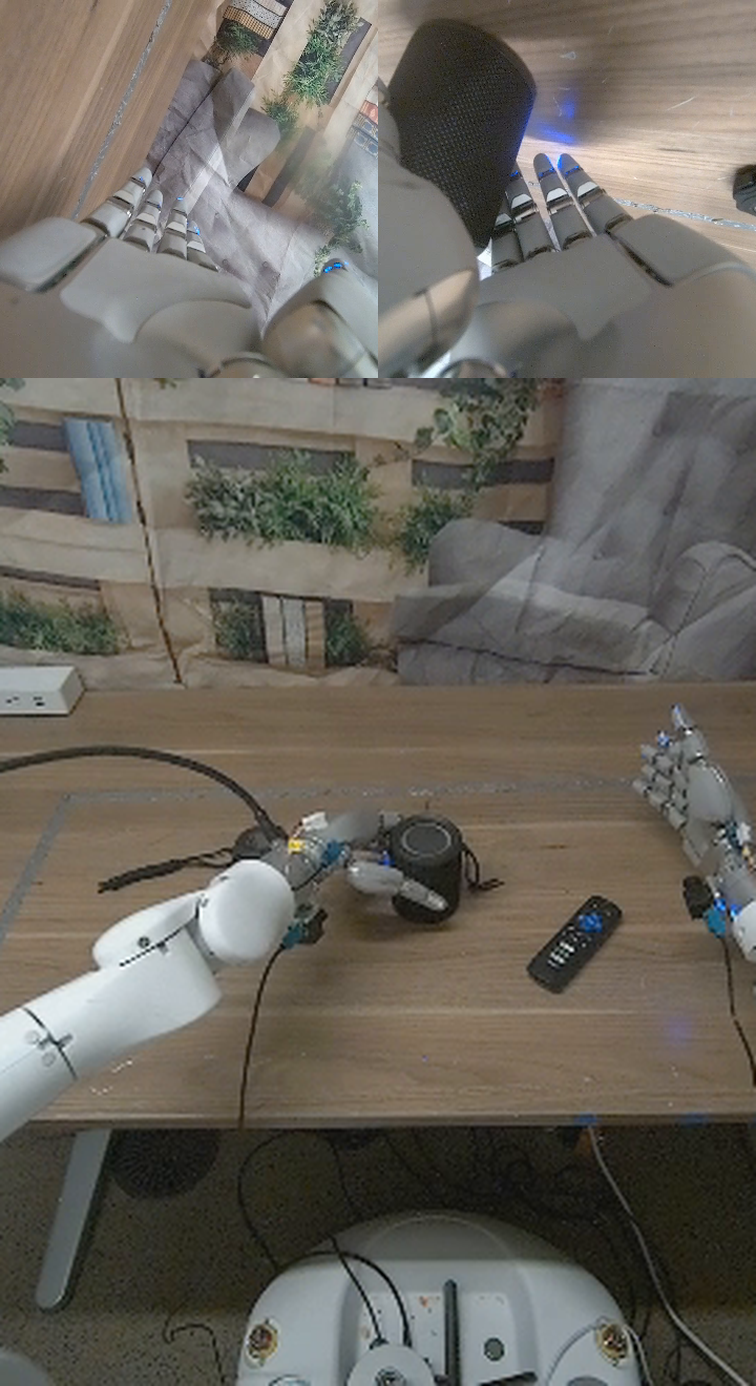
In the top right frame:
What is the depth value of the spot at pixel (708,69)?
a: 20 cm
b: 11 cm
b
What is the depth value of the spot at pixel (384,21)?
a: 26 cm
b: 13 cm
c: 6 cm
b
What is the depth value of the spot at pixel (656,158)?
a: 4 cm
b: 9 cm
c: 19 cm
c
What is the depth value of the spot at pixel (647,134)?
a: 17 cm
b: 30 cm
a
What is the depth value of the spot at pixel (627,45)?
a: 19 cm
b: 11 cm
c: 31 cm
b
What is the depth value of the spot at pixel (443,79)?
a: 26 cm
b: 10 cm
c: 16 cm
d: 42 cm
b
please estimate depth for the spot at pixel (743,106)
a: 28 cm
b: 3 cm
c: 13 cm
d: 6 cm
c
